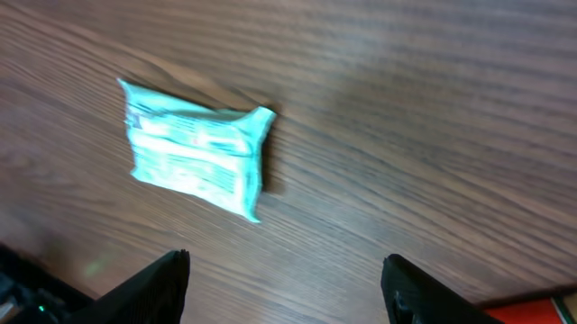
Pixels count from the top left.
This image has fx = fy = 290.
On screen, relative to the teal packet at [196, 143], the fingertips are lower.
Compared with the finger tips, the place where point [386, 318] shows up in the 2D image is lower.
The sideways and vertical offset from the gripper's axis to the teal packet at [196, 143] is 6.0 centimetres to the left and 0.0 centimetres up.
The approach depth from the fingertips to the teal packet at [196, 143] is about 11.1 centimetres.
